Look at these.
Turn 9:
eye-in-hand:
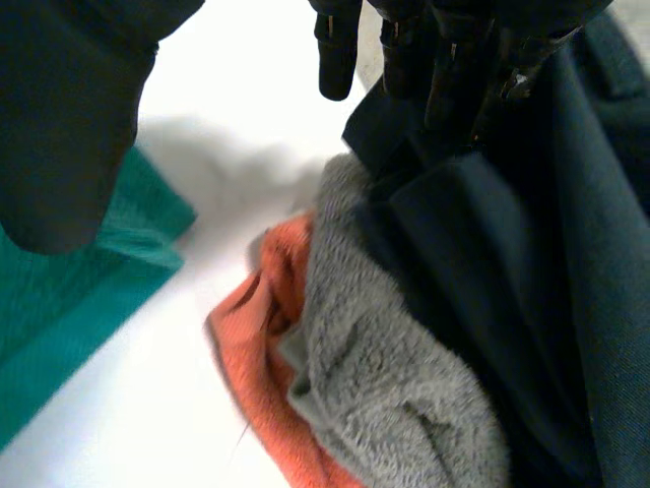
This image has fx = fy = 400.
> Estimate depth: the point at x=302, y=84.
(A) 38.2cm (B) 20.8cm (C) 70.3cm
(A) 38.2cm
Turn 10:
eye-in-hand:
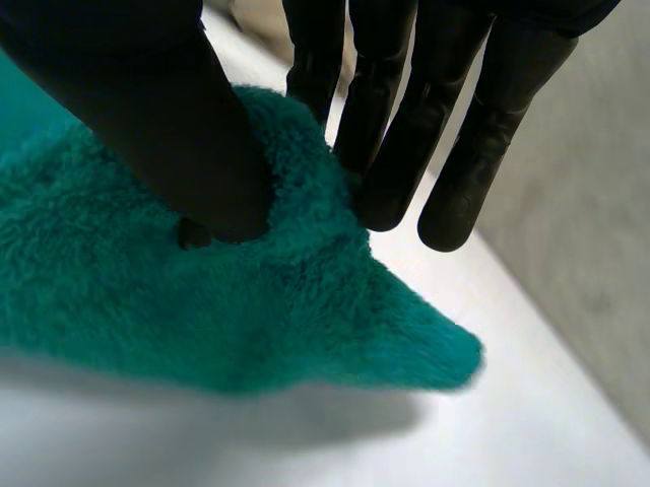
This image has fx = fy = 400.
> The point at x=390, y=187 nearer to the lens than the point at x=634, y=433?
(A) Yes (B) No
(A) Yes
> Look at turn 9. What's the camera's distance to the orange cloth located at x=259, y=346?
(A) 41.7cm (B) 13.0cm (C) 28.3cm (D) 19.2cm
(D) 19.2cm
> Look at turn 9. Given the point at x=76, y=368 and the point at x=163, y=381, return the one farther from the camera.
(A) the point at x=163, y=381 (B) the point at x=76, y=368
(A) the point at x=163, y=381
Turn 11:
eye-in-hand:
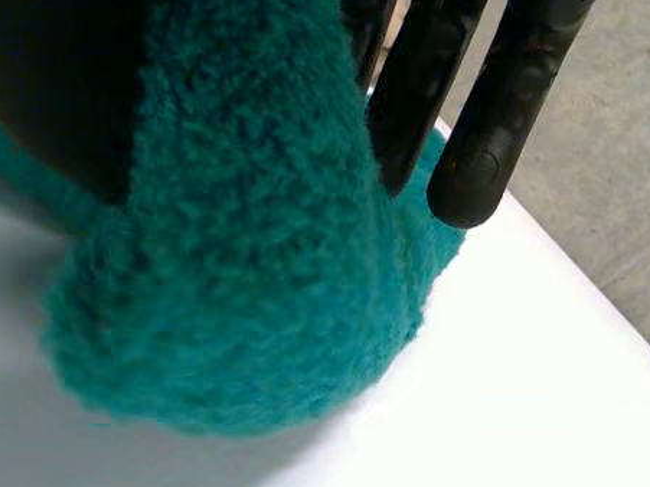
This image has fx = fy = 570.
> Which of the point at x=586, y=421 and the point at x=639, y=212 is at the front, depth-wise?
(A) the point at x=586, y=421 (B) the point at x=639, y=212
(A) the point at x=586, y=421
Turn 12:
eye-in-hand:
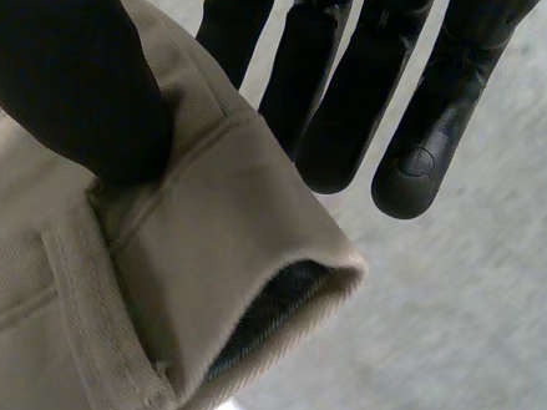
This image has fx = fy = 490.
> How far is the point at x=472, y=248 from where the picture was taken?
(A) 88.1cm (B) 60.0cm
(B) 60.0cm
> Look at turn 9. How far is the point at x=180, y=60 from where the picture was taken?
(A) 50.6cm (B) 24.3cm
(B) 24.3cm
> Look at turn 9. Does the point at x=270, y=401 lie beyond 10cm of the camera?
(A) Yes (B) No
(A) Yes
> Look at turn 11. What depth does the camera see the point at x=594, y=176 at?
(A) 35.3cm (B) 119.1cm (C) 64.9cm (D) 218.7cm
(C) 64.9cm
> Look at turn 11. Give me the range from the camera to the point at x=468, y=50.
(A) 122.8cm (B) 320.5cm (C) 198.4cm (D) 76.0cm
(D) 76.0cm
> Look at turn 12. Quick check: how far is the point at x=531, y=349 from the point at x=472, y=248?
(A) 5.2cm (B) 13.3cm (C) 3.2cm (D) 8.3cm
(B) 13.3cm
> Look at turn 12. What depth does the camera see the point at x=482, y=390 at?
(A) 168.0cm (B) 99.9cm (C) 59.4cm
(C) 59.4cm
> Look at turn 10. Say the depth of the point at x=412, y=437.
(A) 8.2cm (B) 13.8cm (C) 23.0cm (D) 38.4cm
(C) 23.0cm
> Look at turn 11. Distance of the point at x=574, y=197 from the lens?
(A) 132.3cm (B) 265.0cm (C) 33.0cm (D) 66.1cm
(D) 66.1cm
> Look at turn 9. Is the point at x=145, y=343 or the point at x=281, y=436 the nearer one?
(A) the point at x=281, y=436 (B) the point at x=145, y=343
(B) the point at x=145, y=343
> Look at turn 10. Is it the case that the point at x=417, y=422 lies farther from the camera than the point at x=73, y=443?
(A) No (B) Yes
(B) Yes
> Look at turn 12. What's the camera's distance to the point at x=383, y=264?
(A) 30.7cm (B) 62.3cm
(B) 62.3cm
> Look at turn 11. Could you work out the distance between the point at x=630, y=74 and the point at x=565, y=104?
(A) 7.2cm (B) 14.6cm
(A) 7.2cm
